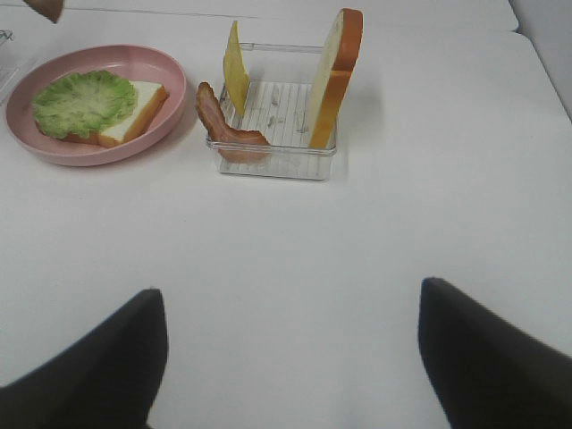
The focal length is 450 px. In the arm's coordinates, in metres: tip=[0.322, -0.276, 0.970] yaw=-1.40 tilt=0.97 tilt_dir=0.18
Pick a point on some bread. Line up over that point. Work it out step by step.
Bread: at (340, 51)
Spot straight below the gripper: below the image
Gap right in the image ≈ 0.053 m
Gap up in the image ≈ 0.303 m
Image right, in the arm's axes = (cos(yaw), sin(yaw)) = (cos(-1.40), sin(-1.40)) = (0.170, -0.985)
Image up, in the arm's axes = (-sin(yaw), cos(yaw)) = (0.985, 0.170)
Move = gap right * image right + gap up * image up = 0.053 * (0.170, -0.985) + 0.303 * (0.985, 0.170) = (0.307, -0.001) m
Target = tip + move = (0.322, -0.276) + (0.307, -0.001) = (0.629, -0.277) m
Length of the move = sqrt(0.307^2 + (-0.001)^2) = 0.307 m
Lined up already (within 0.02 m)? 0.307 >= 0.02, so no
